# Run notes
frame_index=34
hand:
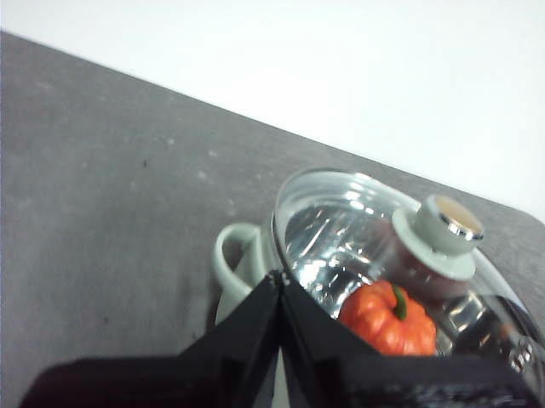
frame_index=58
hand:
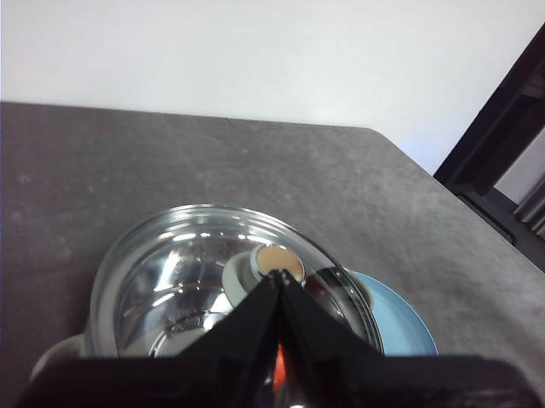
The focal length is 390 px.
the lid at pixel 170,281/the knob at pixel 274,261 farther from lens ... the lid
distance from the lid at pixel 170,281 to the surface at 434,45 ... 104.6 cm
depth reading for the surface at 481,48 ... 121.2 cm
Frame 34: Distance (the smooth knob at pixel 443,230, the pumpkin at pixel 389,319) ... 8.1 cm
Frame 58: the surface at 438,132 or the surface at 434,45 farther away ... the surface at 438,132
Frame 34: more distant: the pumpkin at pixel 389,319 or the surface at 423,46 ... the surface at 423,46
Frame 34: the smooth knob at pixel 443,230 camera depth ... 26.3 cm
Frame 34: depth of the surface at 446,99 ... 84.5 cm
